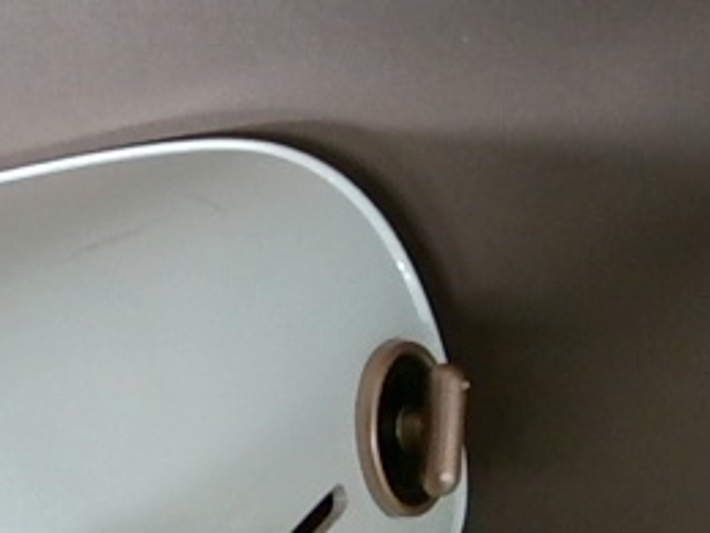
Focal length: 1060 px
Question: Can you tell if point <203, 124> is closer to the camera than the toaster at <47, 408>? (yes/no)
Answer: No

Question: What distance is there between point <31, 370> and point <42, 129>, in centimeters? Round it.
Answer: Around 16 cm

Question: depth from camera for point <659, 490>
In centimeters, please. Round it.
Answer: Around 26 cm

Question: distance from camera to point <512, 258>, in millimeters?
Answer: Around 257 mm

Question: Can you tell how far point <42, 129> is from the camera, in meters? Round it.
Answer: Around 0.31 m

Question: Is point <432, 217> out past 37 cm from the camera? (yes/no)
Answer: No

